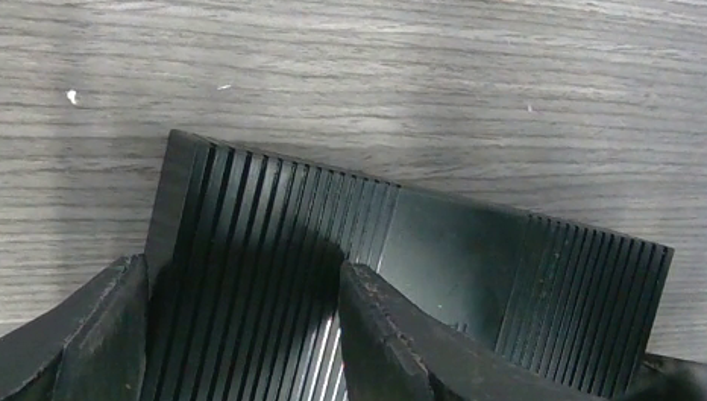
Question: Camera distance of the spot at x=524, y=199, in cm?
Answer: The camera is 20.5 centimetres from the spot at x=524, y=199.

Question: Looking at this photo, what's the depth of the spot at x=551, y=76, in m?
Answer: Looks like 0.202 metres.

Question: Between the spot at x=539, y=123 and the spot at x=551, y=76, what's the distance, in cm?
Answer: About 1.4 centimetres.

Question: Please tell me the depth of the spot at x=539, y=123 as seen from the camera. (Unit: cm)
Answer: The depth is 20.3 centimetres.

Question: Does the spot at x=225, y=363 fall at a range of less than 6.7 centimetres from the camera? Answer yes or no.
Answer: No.

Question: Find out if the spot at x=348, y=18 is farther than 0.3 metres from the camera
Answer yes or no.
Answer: No.

